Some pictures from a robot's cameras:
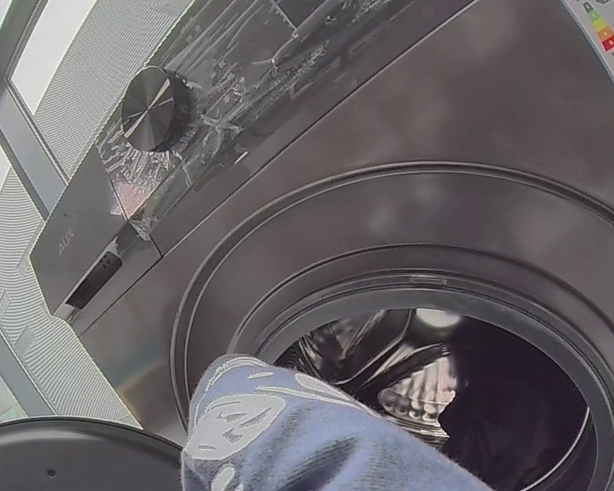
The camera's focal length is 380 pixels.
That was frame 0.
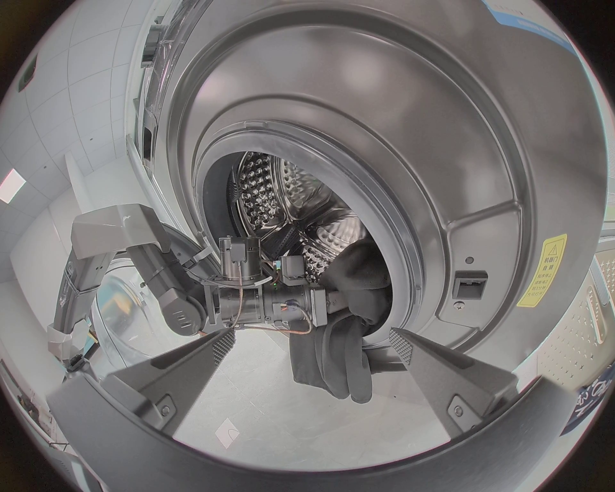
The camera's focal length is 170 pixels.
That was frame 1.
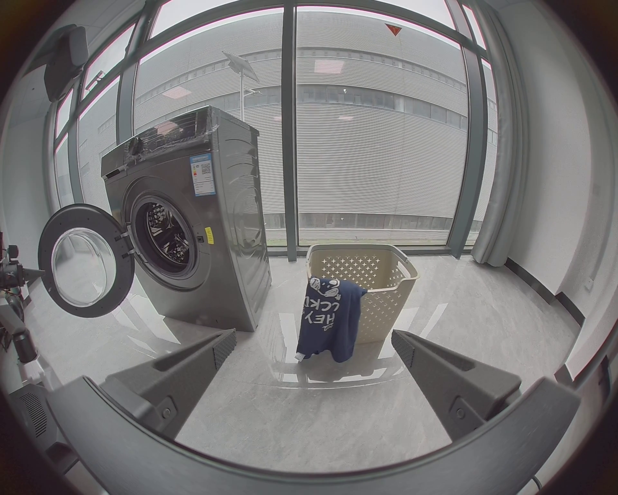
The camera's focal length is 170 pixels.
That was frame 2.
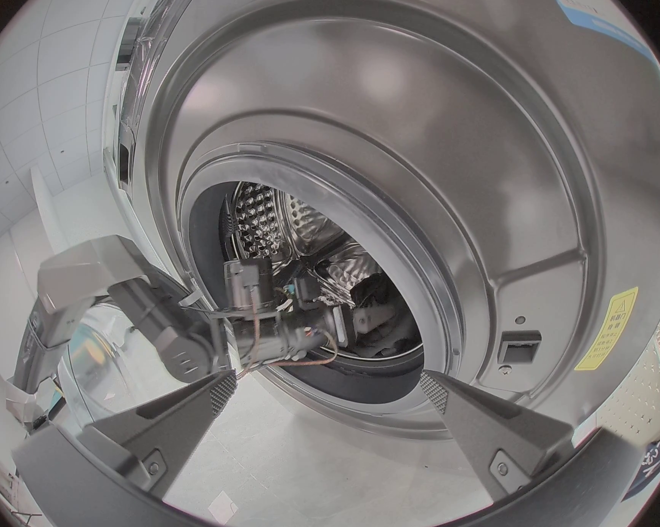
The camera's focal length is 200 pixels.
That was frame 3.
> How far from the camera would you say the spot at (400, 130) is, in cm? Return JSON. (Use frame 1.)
{"result_cm": 6.1}
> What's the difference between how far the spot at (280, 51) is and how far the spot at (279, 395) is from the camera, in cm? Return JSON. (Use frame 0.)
{"result_cm": 11.5}
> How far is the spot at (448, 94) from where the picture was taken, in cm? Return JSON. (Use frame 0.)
{"result_cm": 19.4}
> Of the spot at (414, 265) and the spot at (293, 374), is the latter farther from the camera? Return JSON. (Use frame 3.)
{"result": true}
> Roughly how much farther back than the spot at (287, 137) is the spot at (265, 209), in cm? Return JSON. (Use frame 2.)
{"result_cm": 33.1}
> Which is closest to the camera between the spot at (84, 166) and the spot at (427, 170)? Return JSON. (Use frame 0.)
{"result": "spot at (427, 170)"}
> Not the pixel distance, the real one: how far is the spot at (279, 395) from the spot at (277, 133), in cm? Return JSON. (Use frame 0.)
{"result_cm": 17.4}
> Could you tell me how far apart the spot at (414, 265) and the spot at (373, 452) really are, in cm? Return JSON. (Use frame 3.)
{"result_cm": 51.5}
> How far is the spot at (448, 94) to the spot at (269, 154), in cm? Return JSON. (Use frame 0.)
{"result_cm": 10.8}
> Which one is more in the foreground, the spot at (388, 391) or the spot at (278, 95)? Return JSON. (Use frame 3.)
{"result": "spot at (278, 95)"}
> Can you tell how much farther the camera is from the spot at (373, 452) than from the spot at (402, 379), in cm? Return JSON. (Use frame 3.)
{"result_cm": 14.5}
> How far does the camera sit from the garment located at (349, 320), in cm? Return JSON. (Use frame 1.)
{"result_cm": 21.3}
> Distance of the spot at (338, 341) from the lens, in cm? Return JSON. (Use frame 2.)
{"result_cm": 50.9}
